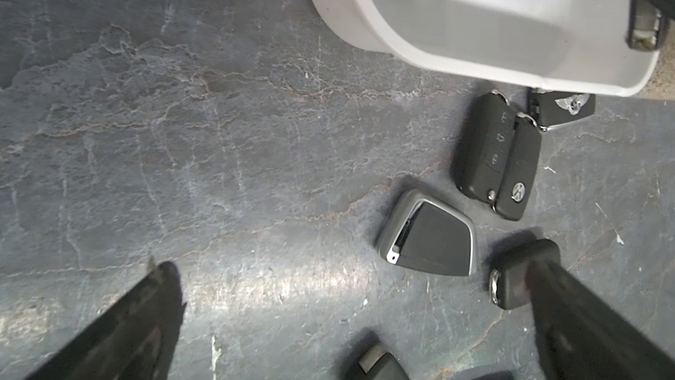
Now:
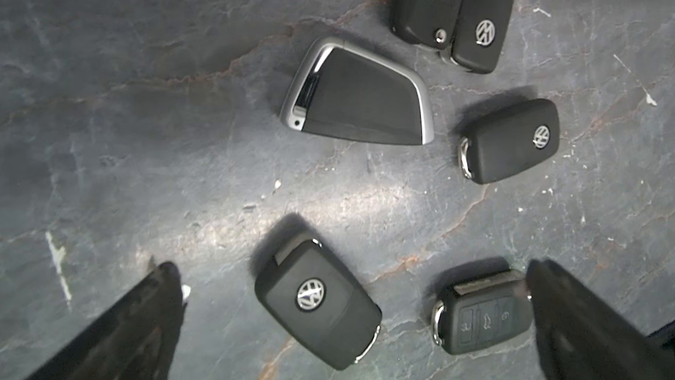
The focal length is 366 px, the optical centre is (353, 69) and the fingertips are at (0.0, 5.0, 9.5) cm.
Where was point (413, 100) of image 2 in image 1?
[467, 241]
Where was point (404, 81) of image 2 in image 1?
[464, 226]
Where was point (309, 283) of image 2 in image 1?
out of view
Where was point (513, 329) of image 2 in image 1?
out of view
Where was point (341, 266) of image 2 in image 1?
[405, 375]
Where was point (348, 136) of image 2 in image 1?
[423, 268]
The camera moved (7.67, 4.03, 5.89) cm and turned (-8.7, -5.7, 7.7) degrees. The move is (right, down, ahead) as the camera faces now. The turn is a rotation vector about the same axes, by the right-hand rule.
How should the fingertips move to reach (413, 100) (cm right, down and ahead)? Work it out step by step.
Match in image 1: (467, 241)
Lens distortion: small
With the camera's turn undone = (467, 241) rotated by (8.7, 5.7, -7.7) degrees = (519, 164)
Shift in x = 519 - 413 = 106 px
Pixels from centre = 519 - 353 = 166 px
Depth = (focal length * move right - pixels from centre * move ahead) / shift = (366 * 7.67 - 166 * 5.89) / 106 = (2807.22 - 977.74) / 106 = 1829.48 / 106 = 17.3 cm
Right of the camera = (x - centre x) * depth / focal length = (413 - 353) * 17.3 / 366 = 2.8 cm
Down from the camera = (y - centre y) * depth / focal length = (100 - 69) * 17.3 / 366 = 1.5 cm
From the fingertips = (right, down, depth) - fingertips = (2.8, 1.5, 17.3) - (0.0, 5.0, 9.5) = (2.8, -3.5, 7.8) cm
Between the fingers? no
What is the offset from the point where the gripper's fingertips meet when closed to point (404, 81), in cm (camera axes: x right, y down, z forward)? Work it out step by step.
Match in image 1: (464, 226)
Lens distortion: small
With the camera's turn undone = (464, 226) rotated by (8.7, 5.7, -7.7) degrees = (515, 150)
Shift in x = 515 - 404 = 111 px
Pixels from centre = 515 - 353 = 162 px
Depth = (focal length * move right - pixels from centre * move ahead) / shift = (366 * 7.67 - 162 * 5.89) / 111 = (2807.22 - 954.18) / 111 = 1853.04 / 111 = 16.7 cm
Right of the camera = (x - centre x) * depth / focal length = (404 - 353) * 16.7 / 366 = 2.3 cm
Down from the camera = (y - centre y) * depth / focal length = (81 - 69) * 16.7 / 366 = 0.5 cm
From the fingertips = (right, down, depth) - fingertips = (2.3, 0.5, 16.7) - (0.0, 5.0, 9.5) = (2.3, -4.5, 7.2) cm
Between the fingers? no
